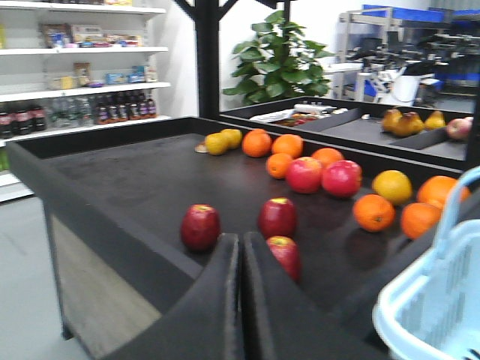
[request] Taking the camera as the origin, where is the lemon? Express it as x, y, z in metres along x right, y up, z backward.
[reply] (0.338, -0.034, -0.820)
